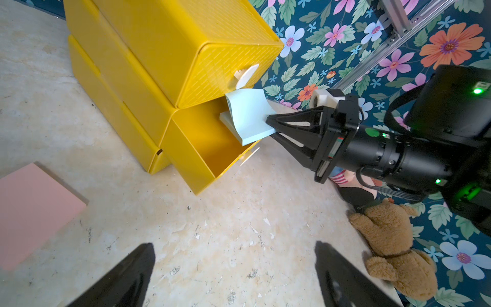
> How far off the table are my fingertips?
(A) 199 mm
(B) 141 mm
(A) 199 mm
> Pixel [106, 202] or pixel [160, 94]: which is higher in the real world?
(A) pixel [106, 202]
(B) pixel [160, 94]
(B) pixel [160, 94]
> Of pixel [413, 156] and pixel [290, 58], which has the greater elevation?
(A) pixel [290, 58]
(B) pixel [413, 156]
(B) pixel [413, 156]
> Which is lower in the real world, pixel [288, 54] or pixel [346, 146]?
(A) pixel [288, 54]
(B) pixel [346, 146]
(A) pixel [288, 54]
